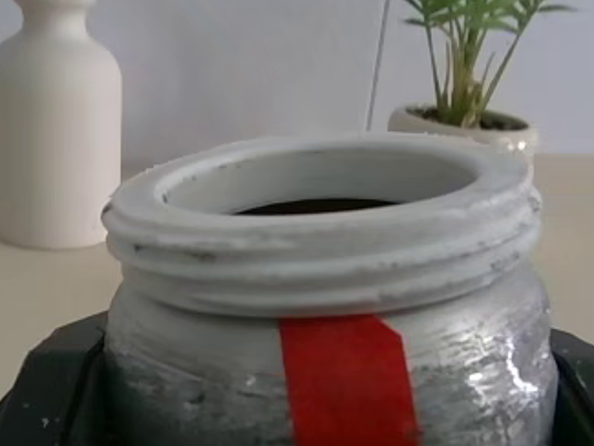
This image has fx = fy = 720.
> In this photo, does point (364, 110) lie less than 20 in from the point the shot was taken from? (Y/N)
N
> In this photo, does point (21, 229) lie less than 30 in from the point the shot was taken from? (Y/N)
Y
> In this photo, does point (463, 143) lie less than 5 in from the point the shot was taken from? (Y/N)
Y
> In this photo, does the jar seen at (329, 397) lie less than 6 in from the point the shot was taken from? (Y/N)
Y
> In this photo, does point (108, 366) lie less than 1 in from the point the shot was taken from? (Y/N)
N
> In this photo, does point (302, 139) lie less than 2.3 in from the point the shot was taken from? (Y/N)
N
